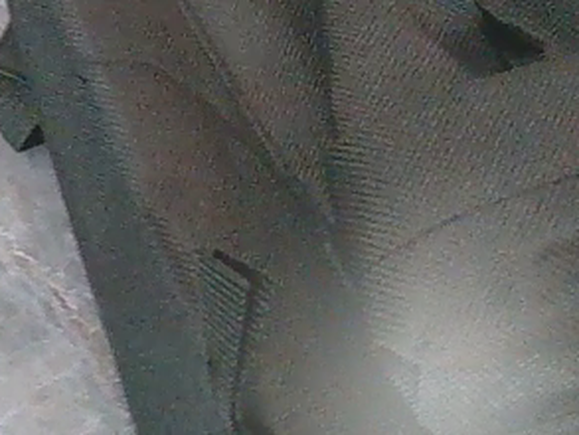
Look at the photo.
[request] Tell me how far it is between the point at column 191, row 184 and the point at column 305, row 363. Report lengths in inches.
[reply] 1.6 inches
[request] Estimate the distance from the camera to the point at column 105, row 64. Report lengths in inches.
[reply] 6.1 inches
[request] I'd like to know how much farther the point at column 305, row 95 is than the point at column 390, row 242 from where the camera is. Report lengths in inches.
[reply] 1.0 inches
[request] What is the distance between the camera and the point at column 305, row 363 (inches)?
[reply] 5.9 inches
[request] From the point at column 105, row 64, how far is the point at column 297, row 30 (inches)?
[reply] 1.9 inches
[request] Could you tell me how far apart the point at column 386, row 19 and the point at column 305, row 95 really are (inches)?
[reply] 0.9 inches
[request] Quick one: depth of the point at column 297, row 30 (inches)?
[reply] 7.2 inches
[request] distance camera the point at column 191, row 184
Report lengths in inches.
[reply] 6.1 inches
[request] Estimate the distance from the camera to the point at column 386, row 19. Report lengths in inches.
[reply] 6.6 inches
